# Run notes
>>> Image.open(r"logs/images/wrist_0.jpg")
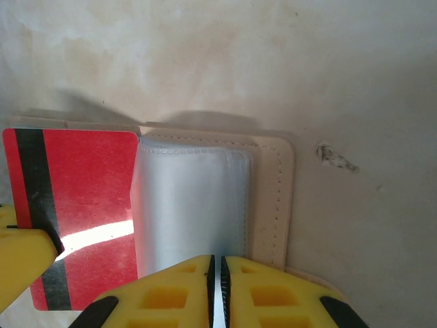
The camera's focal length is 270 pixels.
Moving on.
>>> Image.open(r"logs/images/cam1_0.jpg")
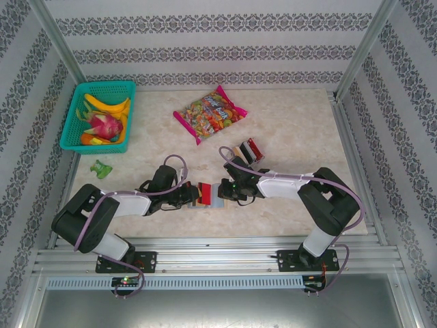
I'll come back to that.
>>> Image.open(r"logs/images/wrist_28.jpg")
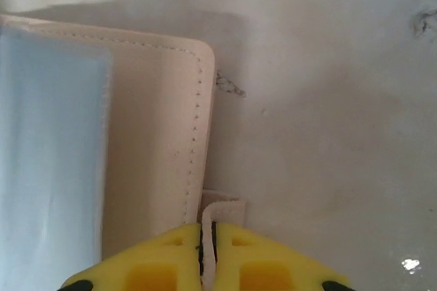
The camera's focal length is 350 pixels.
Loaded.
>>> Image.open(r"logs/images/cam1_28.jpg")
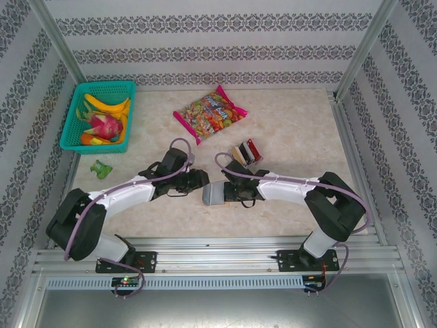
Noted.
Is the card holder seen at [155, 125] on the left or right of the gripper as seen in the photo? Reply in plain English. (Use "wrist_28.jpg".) Relative to the end effector, the card holder seen at [155, 125] falls on the left.
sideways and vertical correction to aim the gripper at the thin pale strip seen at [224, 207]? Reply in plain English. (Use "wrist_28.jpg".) The in-plane displacement between the gripper axis and the thin pale strip seen at [224, 207] amounts to 0.2 inches to the right and 0.2 inches up.
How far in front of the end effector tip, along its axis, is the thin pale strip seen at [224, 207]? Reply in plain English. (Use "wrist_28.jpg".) The fingertips would draw even with the thin pale strip seen at [224, 207] after a forward move of 0.3 inches.
